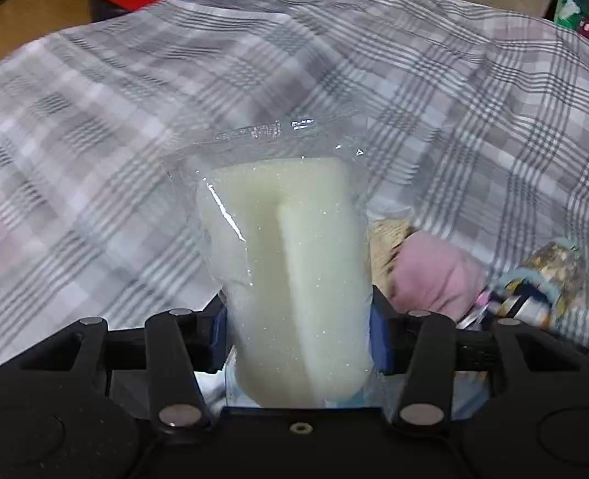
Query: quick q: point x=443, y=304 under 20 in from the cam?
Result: Yes
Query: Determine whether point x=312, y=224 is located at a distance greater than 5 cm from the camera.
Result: Yes
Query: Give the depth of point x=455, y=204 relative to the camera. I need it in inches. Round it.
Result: 17
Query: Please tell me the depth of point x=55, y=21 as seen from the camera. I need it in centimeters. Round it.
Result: 140
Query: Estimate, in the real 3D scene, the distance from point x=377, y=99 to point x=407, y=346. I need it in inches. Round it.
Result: 19
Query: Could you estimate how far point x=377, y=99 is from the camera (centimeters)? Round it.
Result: 52
